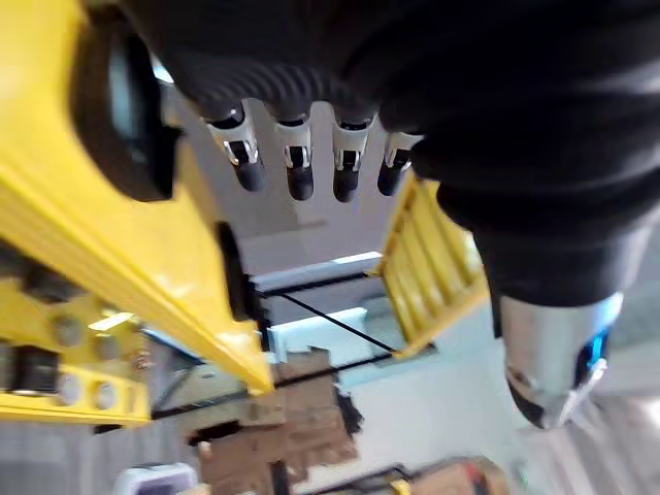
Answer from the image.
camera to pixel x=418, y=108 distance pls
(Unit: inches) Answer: 2.4 inches or so.
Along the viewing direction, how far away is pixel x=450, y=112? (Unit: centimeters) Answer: Approximately 5.9 centimeters.
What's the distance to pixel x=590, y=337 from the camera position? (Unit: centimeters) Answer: Its depth is about 15.8 centimeters.
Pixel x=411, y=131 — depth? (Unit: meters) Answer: It's about 0.070 meters away.
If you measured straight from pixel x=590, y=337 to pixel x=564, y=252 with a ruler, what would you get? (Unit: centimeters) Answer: roughly 11.9 centimeters
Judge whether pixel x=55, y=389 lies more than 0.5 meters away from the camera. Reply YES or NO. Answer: YES
